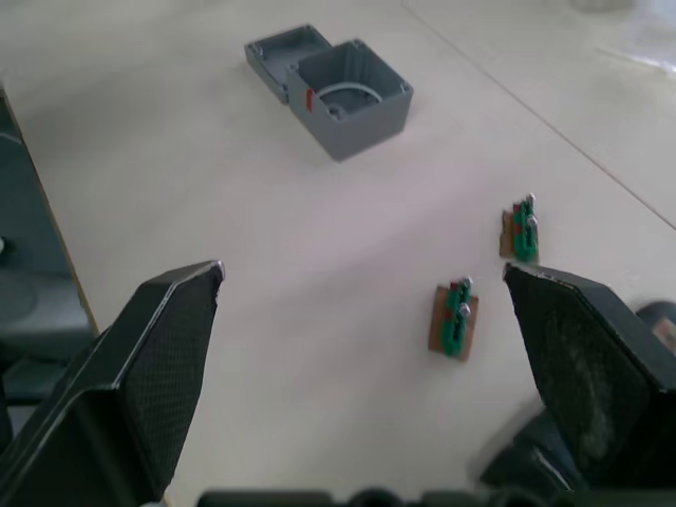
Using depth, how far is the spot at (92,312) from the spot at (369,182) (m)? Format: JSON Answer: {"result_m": 0.205}
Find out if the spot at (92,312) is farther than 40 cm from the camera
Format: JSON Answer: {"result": false}
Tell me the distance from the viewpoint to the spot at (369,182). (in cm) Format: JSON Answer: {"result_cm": 31.0}
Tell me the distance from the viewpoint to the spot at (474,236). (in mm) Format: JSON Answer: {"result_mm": 286}
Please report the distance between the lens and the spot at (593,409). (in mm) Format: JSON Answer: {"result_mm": 70}
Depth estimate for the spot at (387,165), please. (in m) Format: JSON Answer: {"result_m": 0.318}
